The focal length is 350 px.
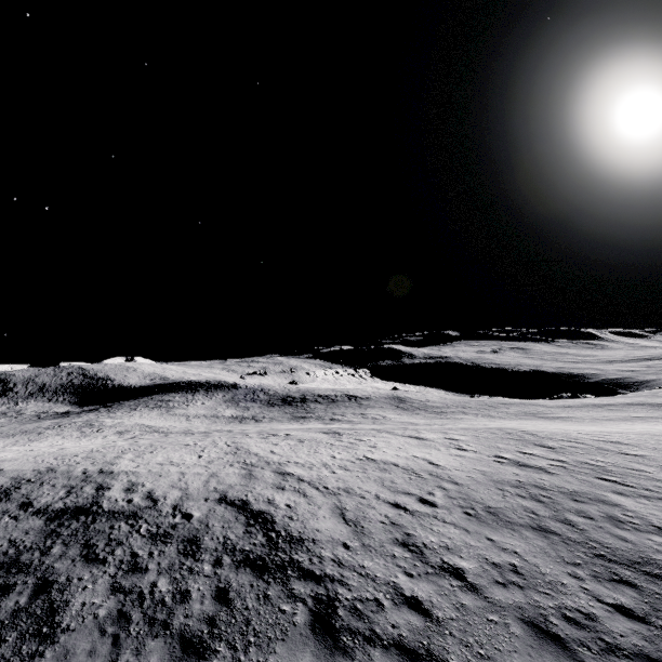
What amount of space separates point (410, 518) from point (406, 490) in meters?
1.94

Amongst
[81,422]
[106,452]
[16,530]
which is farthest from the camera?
[81,422]

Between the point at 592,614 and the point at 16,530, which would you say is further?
the point at 16,530

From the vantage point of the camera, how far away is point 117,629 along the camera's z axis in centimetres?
675

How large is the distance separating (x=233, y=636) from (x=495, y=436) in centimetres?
1901

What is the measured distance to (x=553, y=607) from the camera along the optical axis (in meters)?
6.92

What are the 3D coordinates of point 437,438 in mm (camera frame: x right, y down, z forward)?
(6341, 6497, 20412)

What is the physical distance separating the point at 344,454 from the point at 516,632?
10940 mm

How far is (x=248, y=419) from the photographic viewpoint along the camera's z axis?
5517 centimetres

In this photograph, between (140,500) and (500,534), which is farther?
(140,500)

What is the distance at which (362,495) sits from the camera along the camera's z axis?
1196 centimetres

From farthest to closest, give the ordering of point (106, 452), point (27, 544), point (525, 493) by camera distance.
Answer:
point (106, 452) → point (525, 493) → point (27, 544)

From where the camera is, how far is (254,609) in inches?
279

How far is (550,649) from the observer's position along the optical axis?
6003 mm

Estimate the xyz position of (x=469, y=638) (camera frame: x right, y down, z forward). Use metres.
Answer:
(2.56, 5.69, 6.29)

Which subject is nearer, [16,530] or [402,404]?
[16,530]

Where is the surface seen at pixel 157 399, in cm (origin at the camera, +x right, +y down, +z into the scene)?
(-3638, 1483, 7311)

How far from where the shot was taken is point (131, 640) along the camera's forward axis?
6488 millimetres

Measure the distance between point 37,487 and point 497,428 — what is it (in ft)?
90.3

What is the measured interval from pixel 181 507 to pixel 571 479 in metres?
14.2

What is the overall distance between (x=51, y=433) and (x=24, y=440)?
3.92 m

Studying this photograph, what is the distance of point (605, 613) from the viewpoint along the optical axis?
22.1 feet

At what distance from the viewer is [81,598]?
7530mm
